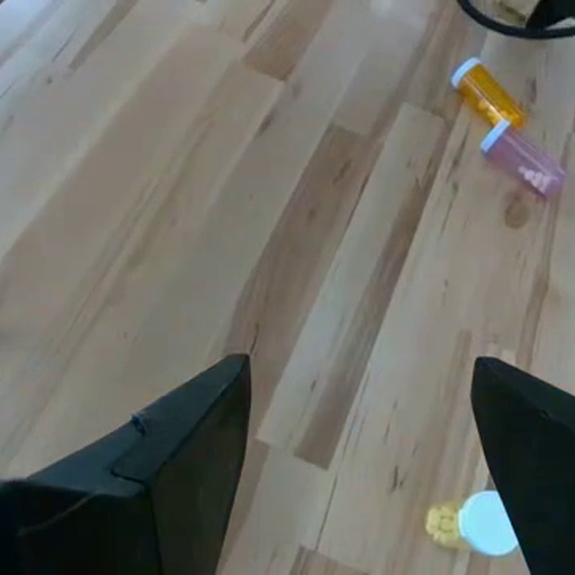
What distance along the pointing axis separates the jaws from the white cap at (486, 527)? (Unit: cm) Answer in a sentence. The remaining forward travel before the fingers are even with the white cap at (486, 527) is 8.0 centimeters.
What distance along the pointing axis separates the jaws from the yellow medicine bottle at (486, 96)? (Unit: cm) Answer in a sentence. The remaining forward travel before the fingers are even with the yellow medicine bottle at (486, 96) is 33.3 centimeters.
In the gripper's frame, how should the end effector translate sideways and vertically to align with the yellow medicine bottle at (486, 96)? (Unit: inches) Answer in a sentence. The alignment correction needed for the yellow medicine bottle at (486, 96) in the gripper's frame is 4.5 inches right and 2.4 inches up.
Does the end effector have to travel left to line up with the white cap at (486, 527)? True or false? False
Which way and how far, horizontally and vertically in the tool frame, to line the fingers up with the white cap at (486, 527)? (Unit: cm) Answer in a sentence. To center the white cap at (486, 527) on the tool axis, the gripper moves 6.1 centimeters right and 11.9 centimeters down.
